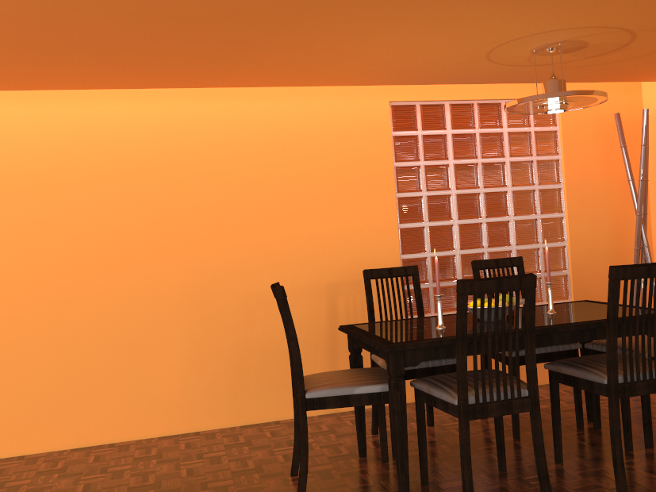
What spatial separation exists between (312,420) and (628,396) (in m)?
1.79

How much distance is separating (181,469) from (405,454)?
1133 millimetres

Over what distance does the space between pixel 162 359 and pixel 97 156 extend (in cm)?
110

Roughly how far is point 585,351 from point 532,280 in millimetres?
1183

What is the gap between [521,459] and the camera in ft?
9.45

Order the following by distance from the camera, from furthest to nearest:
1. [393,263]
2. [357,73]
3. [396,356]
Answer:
[393,263], [357,73], [396,356]

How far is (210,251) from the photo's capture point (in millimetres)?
3756

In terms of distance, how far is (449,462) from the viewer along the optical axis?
2927mm

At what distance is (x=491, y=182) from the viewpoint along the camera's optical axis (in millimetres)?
4125

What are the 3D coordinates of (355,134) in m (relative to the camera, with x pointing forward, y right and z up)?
(3.93, 0.16, 0.62)

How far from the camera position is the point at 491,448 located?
10.0ft

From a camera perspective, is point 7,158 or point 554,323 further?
point 7,158

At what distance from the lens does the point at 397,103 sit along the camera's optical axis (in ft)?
13.1

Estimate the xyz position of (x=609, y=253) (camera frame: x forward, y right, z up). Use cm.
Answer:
(428, 174, -5)

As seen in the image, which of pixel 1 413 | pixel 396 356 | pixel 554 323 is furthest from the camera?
pixel 1 413

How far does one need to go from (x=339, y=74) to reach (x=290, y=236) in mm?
990

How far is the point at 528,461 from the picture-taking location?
2855 mm

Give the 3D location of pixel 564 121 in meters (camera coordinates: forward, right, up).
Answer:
(4.21, 1.44, 0.76)

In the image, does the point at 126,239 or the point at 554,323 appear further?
the point at 126,239

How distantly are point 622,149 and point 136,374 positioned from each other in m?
2.99

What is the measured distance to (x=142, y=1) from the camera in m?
2.12

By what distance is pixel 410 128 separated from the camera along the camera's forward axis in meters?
4.02

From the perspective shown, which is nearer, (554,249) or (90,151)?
(90,151)
